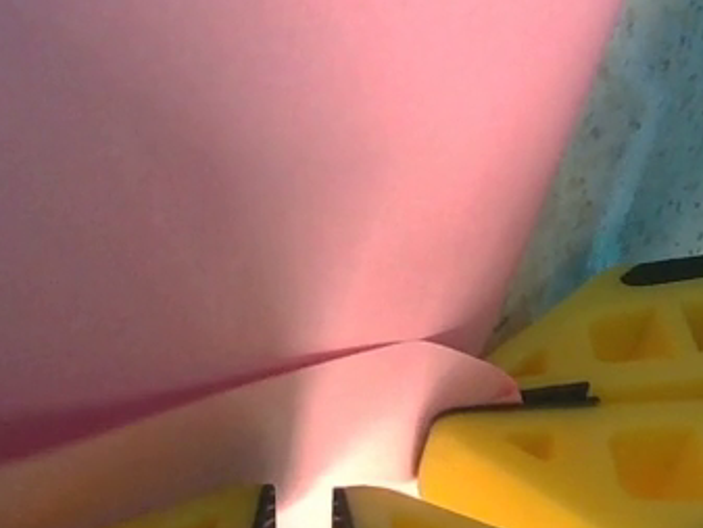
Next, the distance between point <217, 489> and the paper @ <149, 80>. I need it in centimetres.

Approximately 4.5 centimeters

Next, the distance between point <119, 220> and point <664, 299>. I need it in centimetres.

Approximately 8.7 centimeters

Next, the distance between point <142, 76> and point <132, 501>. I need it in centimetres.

Approximately 4.2 centimeters

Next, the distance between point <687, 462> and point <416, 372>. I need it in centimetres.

Approximately 3.4 centimeters

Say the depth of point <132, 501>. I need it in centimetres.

Approximately 7.8 centimeters

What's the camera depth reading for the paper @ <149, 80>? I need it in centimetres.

Approximately 6.1 centimeters

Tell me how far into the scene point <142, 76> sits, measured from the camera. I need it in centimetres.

Approximately 6.0 centimeters

